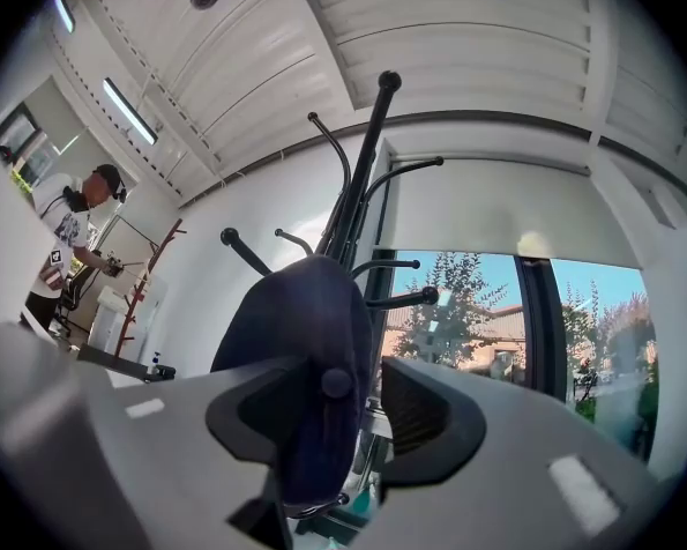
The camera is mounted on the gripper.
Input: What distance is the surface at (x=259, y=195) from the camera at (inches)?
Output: 43.9
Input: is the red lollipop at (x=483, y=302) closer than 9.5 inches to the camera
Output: No red lollipop in view.
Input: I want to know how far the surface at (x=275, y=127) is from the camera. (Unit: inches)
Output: 49.0
